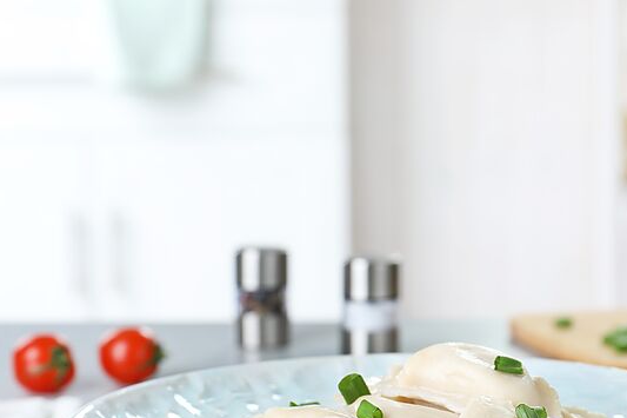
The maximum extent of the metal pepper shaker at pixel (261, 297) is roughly 3 in.
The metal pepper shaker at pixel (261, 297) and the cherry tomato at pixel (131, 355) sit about 7 in from each other.
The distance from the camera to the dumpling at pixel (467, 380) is 26 in.
